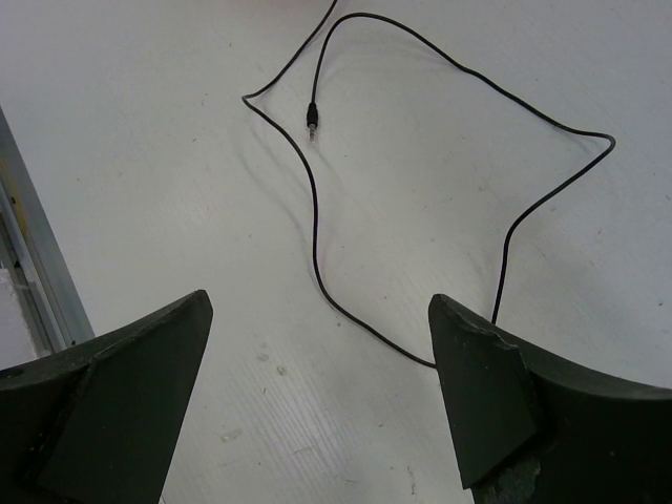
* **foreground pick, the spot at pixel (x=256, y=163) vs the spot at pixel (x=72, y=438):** the spot at pixel (x=72, y=438)
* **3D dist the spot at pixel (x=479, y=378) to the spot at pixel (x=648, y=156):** 251mm
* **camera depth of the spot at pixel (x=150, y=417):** 103mm
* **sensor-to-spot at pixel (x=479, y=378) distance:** 102mm
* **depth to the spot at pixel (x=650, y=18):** 286mm
